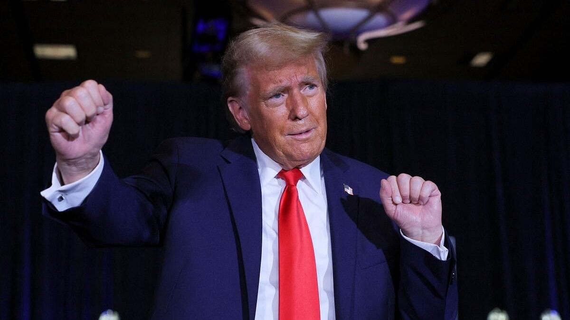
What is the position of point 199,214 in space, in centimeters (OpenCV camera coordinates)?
(-18, 11, 125)

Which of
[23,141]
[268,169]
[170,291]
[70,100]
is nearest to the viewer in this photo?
[70,100]

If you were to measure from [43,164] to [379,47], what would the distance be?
151 inches

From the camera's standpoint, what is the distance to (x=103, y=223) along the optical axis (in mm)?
1116

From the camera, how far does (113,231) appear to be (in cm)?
114

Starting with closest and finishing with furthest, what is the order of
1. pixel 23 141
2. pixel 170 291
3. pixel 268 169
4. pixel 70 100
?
1. pixel 70 100
2. pixel 170 291
3. pixel 268 169
4. pixel 23 141

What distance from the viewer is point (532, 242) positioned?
516 cm

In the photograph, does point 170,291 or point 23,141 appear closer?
point 170,291

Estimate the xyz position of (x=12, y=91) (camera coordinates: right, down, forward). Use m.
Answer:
(-2.38, -0.60, 5.16)

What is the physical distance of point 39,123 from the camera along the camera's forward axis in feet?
16.9

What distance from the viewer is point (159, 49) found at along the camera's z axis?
6.84 meters

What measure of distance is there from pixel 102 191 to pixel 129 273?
161 inches

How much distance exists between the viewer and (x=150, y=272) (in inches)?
195

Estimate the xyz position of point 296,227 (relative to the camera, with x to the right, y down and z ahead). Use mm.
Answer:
(25, 147, 1274)

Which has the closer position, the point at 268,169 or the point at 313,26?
the point at 268,169

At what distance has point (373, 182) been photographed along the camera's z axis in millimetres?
1477

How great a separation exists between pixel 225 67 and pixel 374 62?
5892 millimetres

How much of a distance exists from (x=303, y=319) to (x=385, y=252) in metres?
0.26

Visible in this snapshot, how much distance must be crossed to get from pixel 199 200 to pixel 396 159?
4141 mm

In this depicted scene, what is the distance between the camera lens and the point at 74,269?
5.02 meters

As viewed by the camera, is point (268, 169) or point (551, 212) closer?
point (268, 169)

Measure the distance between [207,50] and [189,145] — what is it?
3699mm

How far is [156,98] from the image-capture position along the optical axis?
5.28 metres
